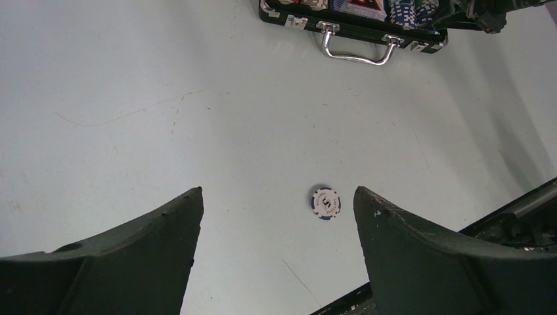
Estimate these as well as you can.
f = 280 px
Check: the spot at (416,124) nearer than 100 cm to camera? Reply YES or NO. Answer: YES
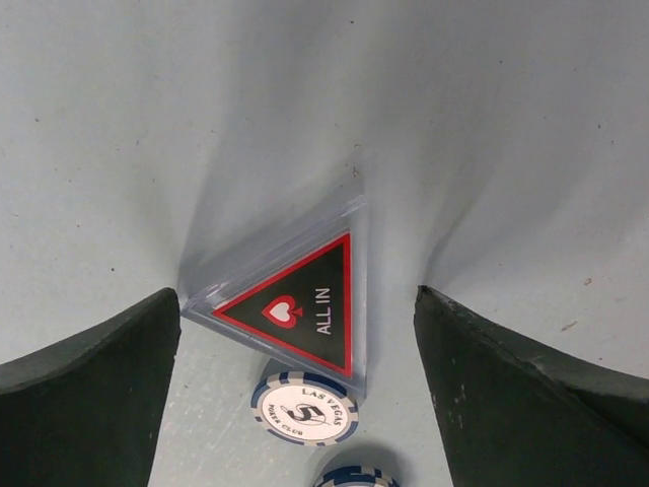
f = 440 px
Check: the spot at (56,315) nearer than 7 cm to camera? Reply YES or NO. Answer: NO
